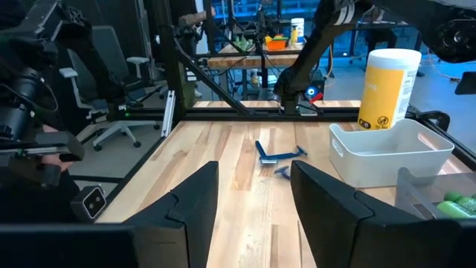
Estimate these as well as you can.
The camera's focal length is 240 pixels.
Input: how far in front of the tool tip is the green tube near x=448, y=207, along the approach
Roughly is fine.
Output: 22 centimetres
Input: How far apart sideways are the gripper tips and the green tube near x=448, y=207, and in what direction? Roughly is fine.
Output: Right: 32 centimetres
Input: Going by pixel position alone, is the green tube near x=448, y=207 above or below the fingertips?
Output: Below
